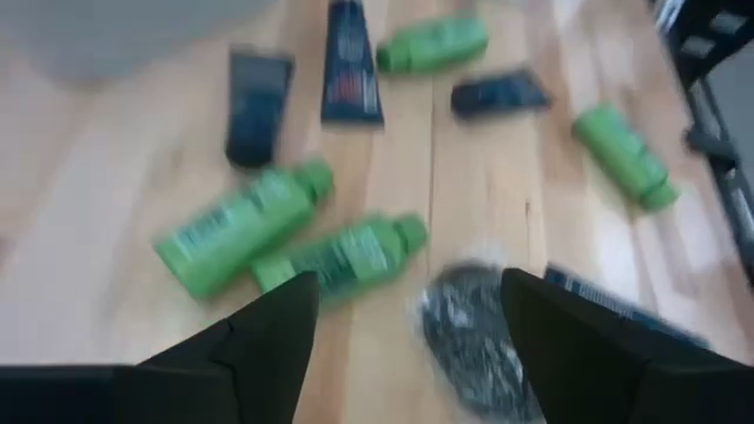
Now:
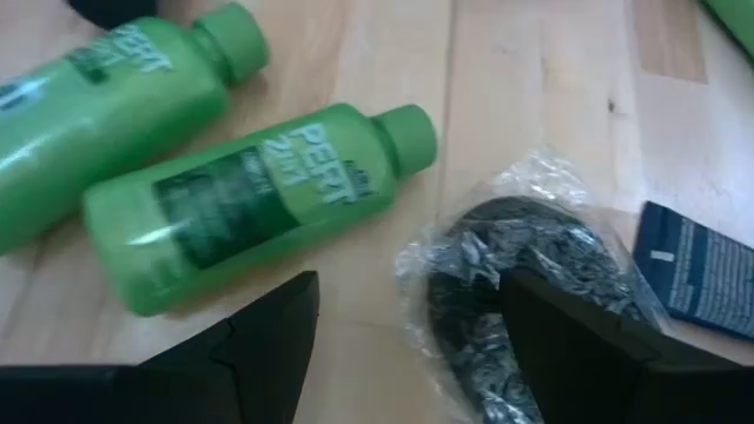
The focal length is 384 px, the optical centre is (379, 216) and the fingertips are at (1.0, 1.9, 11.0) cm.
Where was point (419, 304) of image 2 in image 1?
[419, 327]
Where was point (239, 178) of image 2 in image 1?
[331, 256]
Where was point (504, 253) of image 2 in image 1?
[465, 297]
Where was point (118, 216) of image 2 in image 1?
[273, 275]
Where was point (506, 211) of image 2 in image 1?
[465, 272]
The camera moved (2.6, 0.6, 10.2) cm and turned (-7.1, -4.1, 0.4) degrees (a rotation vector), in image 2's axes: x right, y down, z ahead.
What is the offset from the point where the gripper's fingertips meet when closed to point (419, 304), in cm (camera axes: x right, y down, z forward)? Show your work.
Same point in image 1: (419, 327)
Lens distortion: small
Without the rotation = (419, 327) rotated by (7.1, 4.1, -0.4) degrees = (446, 277)
Parallax in x = 446 − 419 = 27 px
Pixels from centre = 446 − 379 = 67 px
Depth = (focal length × move right − pixels from centre × move ahead) / parallax = (384 × 2.6 − 67 × 10.2) / 27 = (998.4 − 683.4) / 27 = 315 / 27 = 11.7 cm
Right of the camera = (x − centre x) × depth / focal length = (419 − 379) × 11.7 / 384 = 1.2 cm
Down from the camera = (y − centre y) × depth / focal length = (304 − 216) × 11.7 / 384 = 2.7 cm
Offset = (right, down, depth) − fingertips = (1.2, 2.7, 11.7) − (1.0, 1.9, 11.0) = (0.2, 0.8, 0.7) cm
Between the fingers? yes
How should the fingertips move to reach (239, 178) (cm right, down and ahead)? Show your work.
Same point in image 1: (331, 256)
Lens distortion: small
Without the rotation = (331, 256) rotated by (7.1, 4.1, -0.4) degrees = (359, 208)
Parallax in x = 359 − 239 = 120 px
Pixels from centre = 359 − 379 = -20 px
Depth = (focal length × move right − pixels from centre × move ahead) / parallax = (384 × 2.6 − (-20) × 10.2) / 120 = (998.4 − (-204)) / 120 = 1202.4 / 120 = 10.0 cm
Right of the camera = (x − centre x) × depth / focal length = (239 − 379) × 10.0 / 384 = -3.6 cm
Down from the camera = (y − centre y) × depth / focal length = (178 − 216) × 10.0 / 384 = -1.0 cm
Offset = (right, down, depth) − fingertips = (-3.6, -1.0, 10.0) − (1.0, 1.9, 11.0) = (-4.6, -2.9, -1.0) cm
Between the fingers? no
